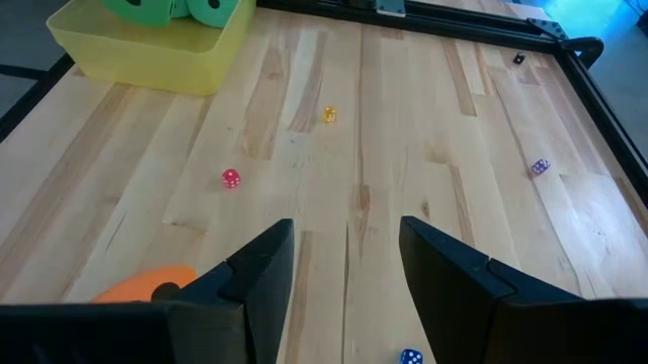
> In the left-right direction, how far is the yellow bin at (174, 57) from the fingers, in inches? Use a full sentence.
The TCP must translate sideways to align with the yellow bin at (174, 57), by 6.8 inches left.
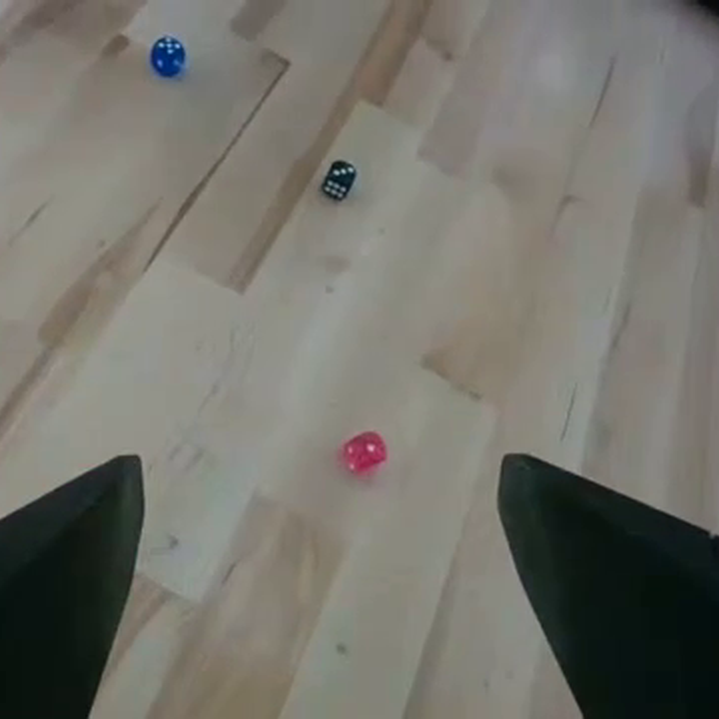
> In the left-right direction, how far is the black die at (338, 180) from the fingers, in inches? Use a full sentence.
The TCP must translate sideways to align with the black die at (338, 180), by 1.0 inches right.
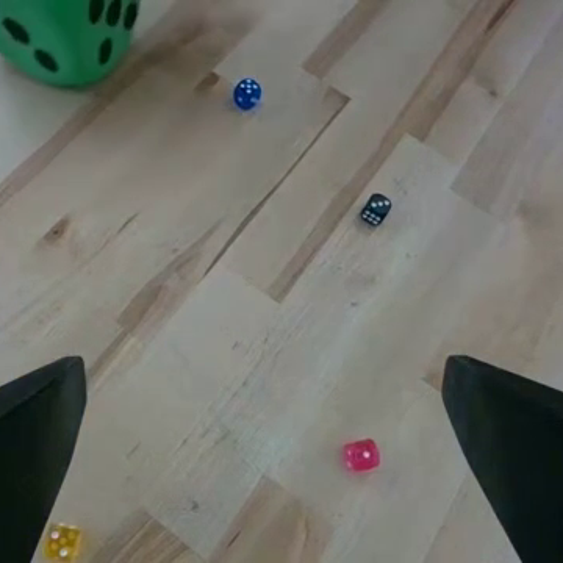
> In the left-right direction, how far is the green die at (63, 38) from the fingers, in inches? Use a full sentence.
The TCP must translate sideways to align with the green die at (63, 38), by 3.9 inches left.
